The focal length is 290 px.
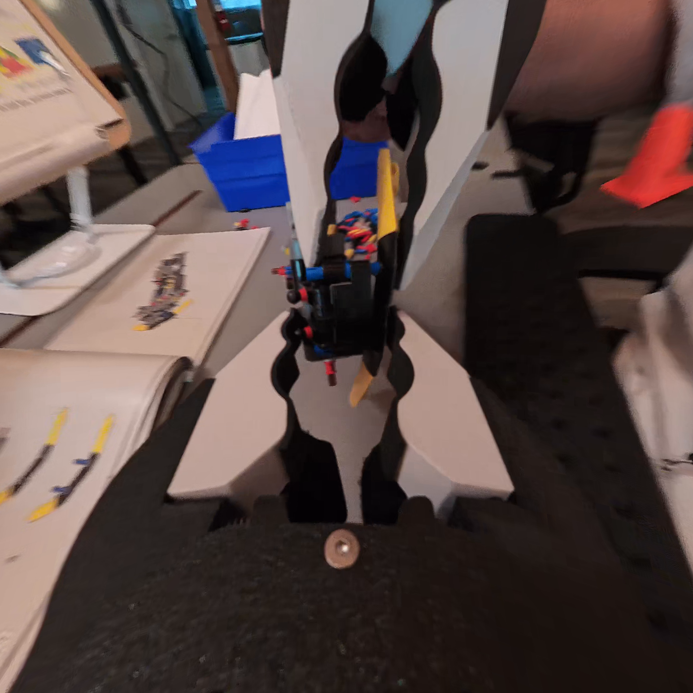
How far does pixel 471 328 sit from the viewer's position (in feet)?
0.82

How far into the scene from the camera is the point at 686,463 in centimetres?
17.9

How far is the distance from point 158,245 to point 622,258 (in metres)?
0.62

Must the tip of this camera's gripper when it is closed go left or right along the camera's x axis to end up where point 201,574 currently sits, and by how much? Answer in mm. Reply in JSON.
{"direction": "left", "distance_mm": 23}

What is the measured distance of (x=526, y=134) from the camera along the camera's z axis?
89.6 cm

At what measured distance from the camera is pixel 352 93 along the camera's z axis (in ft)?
0.43

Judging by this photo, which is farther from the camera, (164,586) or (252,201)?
(252,201)

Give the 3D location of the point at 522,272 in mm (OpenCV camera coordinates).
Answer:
(170, -71, 281)

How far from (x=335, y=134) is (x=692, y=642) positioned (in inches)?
9.53

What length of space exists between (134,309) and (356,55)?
0.36 metres

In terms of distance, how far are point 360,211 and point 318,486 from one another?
0.39m

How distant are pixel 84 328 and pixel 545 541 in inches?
17.22

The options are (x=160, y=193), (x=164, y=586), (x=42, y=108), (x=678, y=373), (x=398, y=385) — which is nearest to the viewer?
(x=164, y=586)

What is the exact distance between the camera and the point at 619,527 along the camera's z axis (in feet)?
0.48

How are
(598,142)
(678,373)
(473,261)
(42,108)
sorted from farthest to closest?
(598,142)
(42,108)
(473,261)
(678,373)

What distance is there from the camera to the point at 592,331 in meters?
0.23

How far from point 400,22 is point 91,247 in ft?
1.80

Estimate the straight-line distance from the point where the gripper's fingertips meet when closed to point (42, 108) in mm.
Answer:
483

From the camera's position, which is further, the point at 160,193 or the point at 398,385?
the point at 160,193

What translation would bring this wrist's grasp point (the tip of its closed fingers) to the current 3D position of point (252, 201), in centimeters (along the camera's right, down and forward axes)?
(-15.7, -22.8, 33.2)

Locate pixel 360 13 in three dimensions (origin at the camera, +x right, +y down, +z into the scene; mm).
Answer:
(5, -107, 94)

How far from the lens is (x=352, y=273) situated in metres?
0.10

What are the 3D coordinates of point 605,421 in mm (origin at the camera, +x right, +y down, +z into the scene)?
(161, 46, 180)

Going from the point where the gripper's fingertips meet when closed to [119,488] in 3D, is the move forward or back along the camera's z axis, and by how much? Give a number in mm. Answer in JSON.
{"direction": "back", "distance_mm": 90}

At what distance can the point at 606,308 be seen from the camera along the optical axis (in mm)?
1160

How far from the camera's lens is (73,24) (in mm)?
3120

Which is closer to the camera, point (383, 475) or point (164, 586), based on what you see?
point (164, 586)
